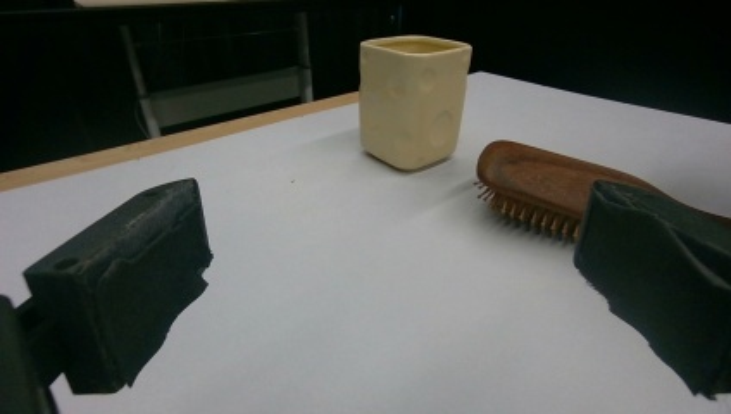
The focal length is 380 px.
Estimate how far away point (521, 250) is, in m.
0.268
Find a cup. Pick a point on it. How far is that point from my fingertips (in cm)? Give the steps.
Where the fingertips would meet: pixel (381, 190), depth ≈ 10.8 cm
Cup: pixel (416, 99), depth ≈ 31.9 cm
Forward = object depth - fingertip depth = 31.9 - 10.8 = 21.1 cm
Right of the fingertips ≈ 3.9 cm
Down from the fingertips ≈ -8.7 cm
Total distance = √(forward² + right² + down²) = √(21.1² + 3.9² + (-8.7)²) = 23.2 cm
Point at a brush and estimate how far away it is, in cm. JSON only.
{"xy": [552, 185], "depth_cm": 25.8}
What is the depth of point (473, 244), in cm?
27.4
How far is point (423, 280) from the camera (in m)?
0.242
